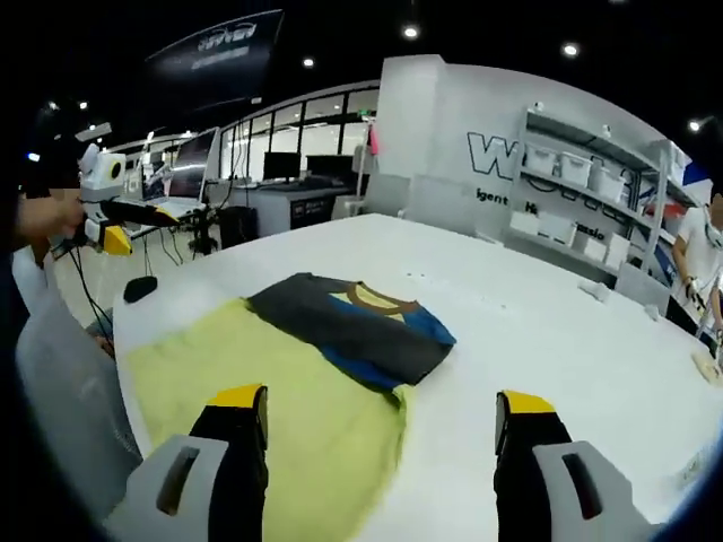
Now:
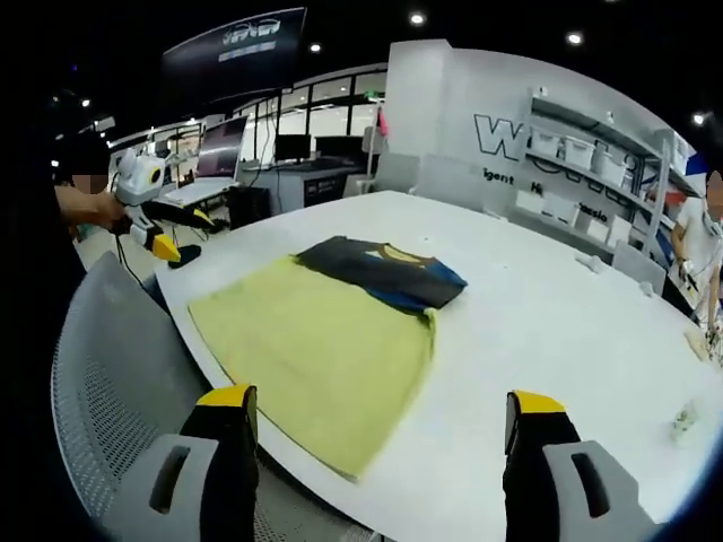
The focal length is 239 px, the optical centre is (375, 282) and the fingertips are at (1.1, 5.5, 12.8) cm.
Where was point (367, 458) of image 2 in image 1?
out of view
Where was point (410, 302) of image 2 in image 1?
[377, 375]
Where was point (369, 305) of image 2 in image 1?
[326, 375]
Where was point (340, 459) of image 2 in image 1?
out of view
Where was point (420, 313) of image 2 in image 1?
[389, 392]
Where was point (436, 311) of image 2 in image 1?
[410, 388]
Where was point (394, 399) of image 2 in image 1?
[341, 517]
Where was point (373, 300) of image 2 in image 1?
[331, 369]
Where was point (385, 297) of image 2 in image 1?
[346, 365]
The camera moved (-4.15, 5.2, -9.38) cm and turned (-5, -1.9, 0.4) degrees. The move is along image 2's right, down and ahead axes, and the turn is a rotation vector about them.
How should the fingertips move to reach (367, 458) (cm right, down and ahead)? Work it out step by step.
In image 1: out of view, so can't triangulate
Estimated depth: about 17.1 cm
Right of the camera: about -0.7 cm
Down from the camera: about 15.8 cm
Offset = (right, down, depth) - fingertips = (-0.7, 15.8, 17.1) - (1.1, 5.5, 12.8) = (-1.8, 10.3, 4.3) cm
Between the fingers? no
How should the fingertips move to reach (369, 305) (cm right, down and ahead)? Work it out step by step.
In image 1: (326, 375)
Lens distortion: too large to triangulate
Estimated depth: about 36.9 cm
Right of the camera = (x - centre x) * depth / focal length = (369 - 375) * 36.9 / 239 = -0.9 cm
Down from the camera = (y - centre y) * depth / focal length = (305 - 282) * 36.9 / 239 = 3.6 cm
Offset = (right, down, depth) - fingertips = (-0.9, 3.6, 36.9) - (1.1, 5.5, 12.8) = (-2.0, -1.9, 24.1) cm
Between the fingers? no
